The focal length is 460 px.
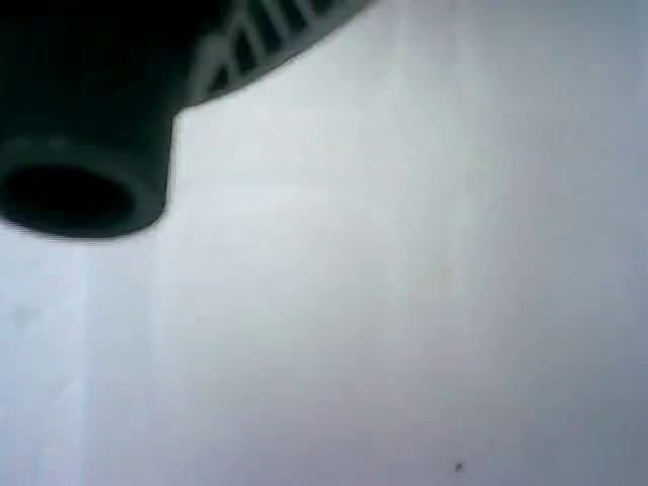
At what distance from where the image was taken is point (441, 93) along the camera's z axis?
0.224 meters

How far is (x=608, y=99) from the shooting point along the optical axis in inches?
8.79

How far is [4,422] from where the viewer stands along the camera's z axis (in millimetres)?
248

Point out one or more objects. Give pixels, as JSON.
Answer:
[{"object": "black tubular sleeve", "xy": [75, 151]}]
